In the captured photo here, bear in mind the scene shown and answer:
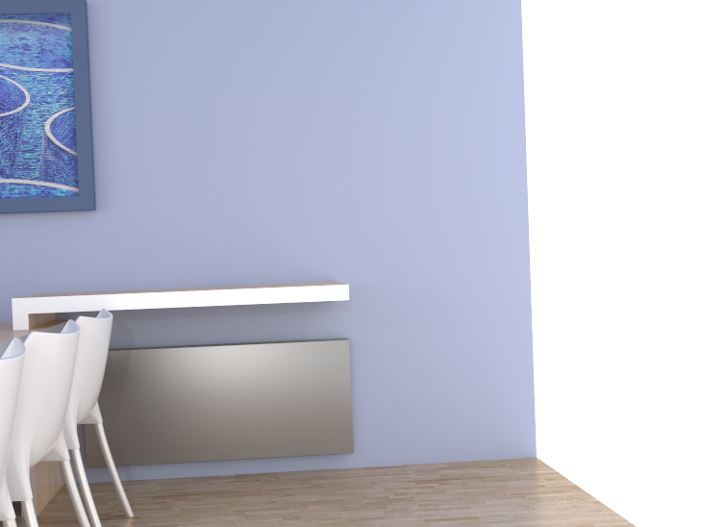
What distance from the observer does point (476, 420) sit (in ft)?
12.8

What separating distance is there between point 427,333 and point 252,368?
0.80 metres

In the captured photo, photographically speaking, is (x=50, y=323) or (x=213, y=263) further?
(x=213, y=263)

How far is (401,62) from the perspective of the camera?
3.84 m

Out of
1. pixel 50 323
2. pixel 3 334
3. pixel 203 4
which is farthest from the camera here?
pixel 203 4

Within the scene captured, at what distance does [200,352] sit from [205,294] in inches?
18.4

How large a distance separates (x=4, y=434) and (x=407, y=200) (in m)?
2.41

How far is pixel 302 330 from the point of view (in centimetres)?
380

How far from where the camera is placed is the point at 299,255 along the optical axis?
379cm

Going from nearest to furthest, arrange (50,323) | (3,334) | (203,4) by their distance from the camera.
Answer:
1. (3,334)
2. (50,323)
3. (203,4)

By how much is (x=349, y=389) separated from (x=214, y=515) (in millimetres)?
861

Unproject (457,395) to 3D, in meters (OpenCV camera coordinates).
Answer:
(0.48, 0.60, 3.88)

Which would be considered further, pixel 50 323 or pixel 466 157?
pixel 466 157

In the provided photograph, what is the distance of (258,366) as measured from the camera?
3693mm

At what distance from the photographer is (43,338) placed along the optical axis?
2.17m

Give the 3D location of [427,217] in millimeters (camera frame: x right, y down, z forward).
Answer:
(343, -205, 3858)

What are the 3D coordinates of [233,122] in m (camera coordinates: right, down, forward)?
(-0.52, -0.62, 3.76)

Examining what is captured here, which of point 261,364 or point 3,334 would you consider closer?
point 3,334

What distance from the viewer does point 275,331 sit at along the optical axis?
378 centimetres

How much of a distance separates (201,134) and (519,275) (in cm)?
156

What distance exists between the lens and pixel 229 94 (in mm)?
3752

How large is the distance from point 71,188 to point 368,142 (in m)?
1.31

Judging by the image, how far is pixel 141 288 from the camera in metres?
3.71
